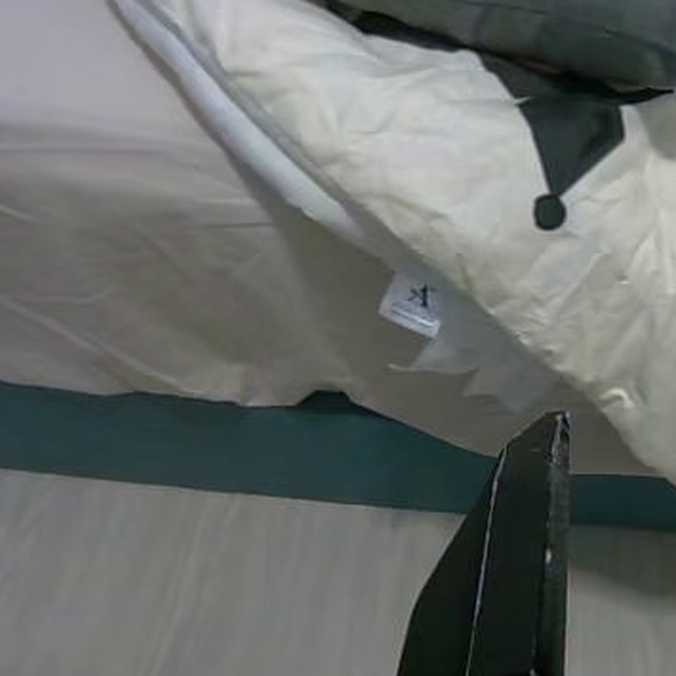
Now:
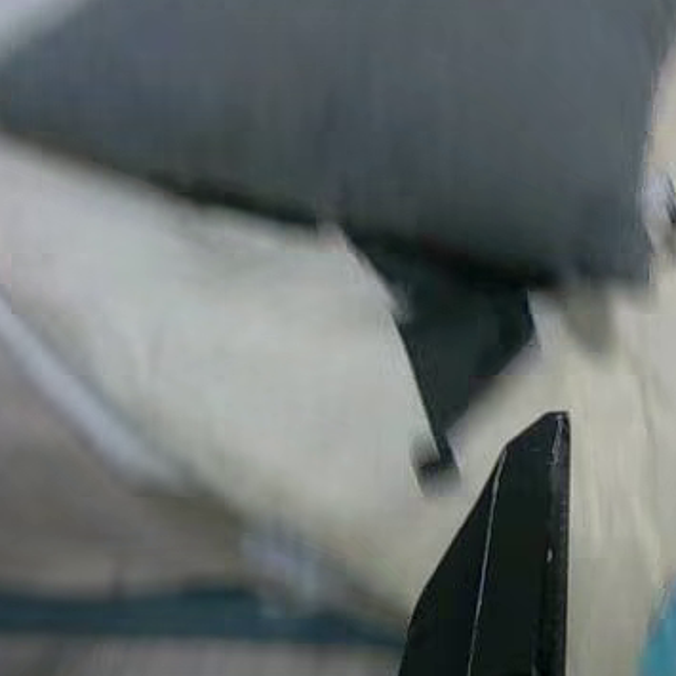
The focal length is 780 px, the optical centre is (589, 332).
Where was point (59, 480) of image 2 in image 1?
[228, 270]
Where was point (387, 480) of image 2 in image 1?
[511, 228]
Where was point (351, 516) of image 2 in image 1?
[482, 256]
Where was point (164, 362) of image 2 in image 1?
[348, 127]
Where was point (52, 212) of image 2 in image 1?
[263, 19]
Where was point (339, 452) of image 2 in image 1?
[477, 202]
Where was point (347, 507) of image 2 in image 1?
[480, 247]
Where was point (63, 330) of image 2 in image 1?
[268, 108]
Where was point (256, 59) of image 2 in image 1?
out of view
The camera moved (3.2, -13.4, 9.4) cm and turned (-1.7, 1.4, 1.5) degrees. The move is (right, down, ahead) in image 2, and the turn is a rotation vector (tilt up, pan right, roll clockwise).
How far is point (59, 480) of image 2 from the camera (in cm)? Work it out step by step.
Same point in image 1: (228, 270)
Lens distortion: small
Without the rotation = (228, 270) rotated by (1.7, -1.4, -1.5) degrees = (202, 256)
Parallax in y = 256 - 480 = -224 px
Pixels from centre = 256 - 332 = -76 px
Depth = (focal length * move down - pixels from centre * move ahead) / parallax = (780 * (-13.4) - (-76) * 9.4) / (-224) = (-10452 - (-714.4)) / (-224) = -9737.6 / (-224) = 43.5 cm
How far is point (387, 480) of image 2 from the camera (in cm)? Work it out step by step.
Same point in image 1: (511, 228)
Lens distortion: small
Without the rotation = (511, 228) rotated by (1.7, -1.4, -1.5) degrees = (488, 206)
Parallax in y = 206 - 480 = -274 px
Pixels from centre = 206 - 332 = -126 px
Depth = (focal length * move down - pixels from centre * move ahead) / parallax = (780 * (-13.4) - (-126) * 9.4) / (-274) = (-10452 - (-1184.4)) / (-274) = -9267.6 / (-274) = 33.8 cm
